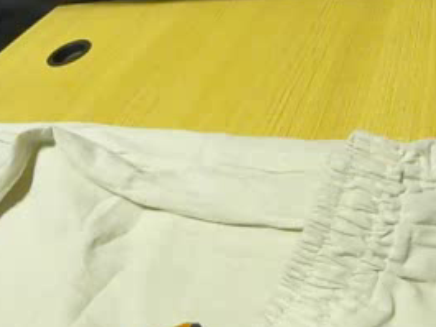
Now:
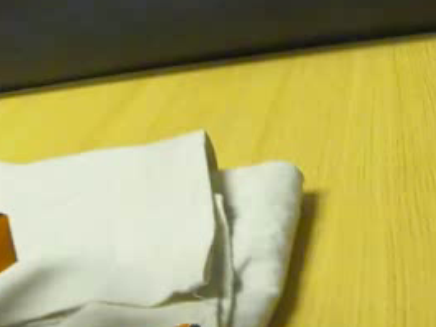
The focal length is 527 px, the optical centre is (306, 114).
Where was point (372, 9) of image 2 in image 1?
out of view
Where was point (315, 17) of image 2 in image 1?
out of view
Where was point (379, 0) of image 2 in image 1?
out of view
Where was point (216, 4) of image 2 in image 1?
out of view
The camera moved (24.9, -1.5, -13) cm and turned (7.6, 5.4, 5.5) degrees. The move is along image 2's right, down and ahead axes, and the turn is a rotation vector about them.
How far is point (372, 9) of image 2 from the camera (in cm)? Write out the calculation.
Same point in image 1: out of view, so can't triangulate
Depth ≈ 62.8 cm
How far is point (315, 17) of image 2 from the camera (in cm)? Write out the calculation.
Same point in image 1: out of view, so can't triangulate
Depth ≈ 64.0 cm
